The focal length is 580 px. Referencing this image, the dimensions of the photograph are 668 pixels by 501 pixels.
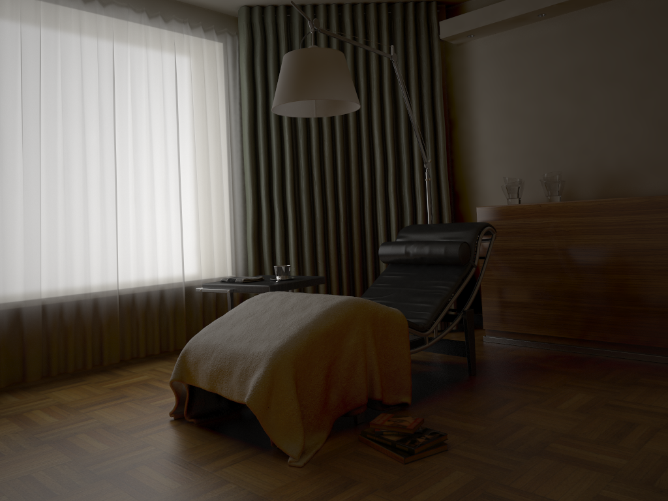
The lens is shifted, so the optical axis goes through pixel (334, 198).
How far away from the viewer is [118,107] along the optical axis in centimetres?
367

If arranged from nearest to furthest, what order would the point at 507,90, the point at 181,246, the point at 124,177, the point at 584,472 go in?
the point at 584,472 < the point at 124,177 < the point at 181,246 < the point at 507,90

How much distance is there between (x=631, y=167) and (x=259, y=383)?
2.76 meters

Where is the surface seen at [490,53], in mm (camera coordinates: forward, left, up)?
(4263, -1161, 1076)

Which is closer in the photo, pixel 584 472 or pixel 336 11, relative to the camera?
pixel 584 472

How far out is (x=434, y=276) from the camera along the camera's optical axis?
3178 millimetres

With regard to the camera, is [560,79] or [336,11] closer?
[560,79]

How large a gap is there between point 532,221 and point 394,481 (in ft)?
7.13

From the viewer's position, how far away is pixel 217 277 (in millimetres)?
4136

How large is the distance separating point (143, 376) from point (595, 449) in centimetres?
241

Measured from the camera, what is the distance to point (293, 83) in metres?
2.75

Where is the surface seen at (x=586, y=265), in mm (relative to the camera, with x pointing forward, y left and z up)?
(3356, -1469, -388)

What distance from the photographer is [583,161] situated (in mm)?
3797

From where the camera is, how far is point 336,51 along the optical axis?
2.82 meters

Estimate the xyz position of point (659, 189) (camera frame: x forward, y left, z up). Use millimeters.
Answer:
(3487, -1968, 55)

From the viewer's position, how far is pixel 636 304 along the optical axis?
317cm

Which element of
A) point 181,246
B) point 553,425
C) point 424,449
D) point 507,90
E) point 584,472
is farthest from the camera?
point 507,90

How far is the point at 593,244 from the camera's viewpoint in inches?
131

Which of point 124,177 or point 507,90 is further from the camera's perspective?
point 507,90

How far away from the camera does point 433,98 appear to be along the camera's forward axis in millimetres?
4352

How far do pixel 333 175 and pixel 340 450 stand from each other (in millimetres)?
2444

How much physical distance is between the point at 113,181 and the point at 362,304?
1963mm

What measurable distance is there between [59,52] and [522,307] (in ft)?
10.6
